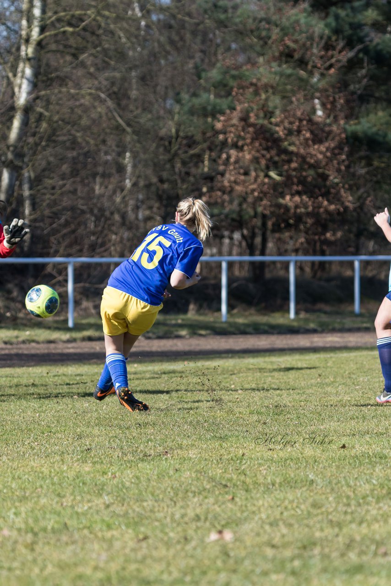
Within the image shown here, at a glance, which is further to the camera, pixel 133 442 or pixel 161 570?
pixel 133 442

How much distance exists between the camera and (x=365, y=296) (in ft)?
171

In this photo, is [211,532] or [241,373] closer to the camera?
[211,532]

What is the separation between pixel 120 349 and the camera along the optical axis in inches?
556

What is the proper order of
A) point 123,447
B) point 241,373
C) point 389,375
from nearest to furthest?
point 123,447, point 389,375, point 241,373

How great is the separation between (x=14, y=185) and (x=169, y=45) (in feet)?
55.2

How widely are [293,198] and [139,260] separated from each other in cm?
3411

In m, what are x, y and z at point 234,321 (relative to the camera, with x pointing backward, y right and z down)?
(-37.66, 0.92, 0.68)

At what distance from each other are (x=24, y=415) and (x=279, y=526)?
7066 mm

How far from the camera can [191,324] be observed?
1406 inches

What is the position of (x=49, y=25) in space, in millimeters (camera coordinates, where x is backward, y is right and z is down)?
(-38344, -3558, -6509)

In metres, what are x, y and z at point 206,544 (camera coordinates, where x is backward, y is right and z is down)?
(-6.68, 0.05, 1.06)

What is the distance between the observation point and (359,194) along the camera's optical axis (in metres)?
54.2

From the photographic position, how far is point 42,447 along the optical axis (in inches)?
433

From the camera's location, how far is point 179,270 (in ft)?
42.7

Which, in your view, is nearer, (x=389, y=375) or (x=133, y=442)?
(x=133, y=442)

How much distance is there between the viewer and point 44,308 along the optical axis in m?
16.1

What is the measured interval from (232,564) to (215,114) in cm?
4516

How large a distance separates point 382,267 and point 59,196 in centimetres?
2013

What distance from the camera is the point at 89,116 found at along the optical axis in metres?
40.8

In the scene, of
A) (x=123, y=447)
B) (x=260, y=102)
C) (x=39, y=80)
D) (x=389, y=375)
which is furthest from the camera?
(x=260, y=102)

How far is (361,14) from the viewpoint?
51937 mm

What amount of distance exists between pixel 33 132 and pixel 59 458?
2944cm
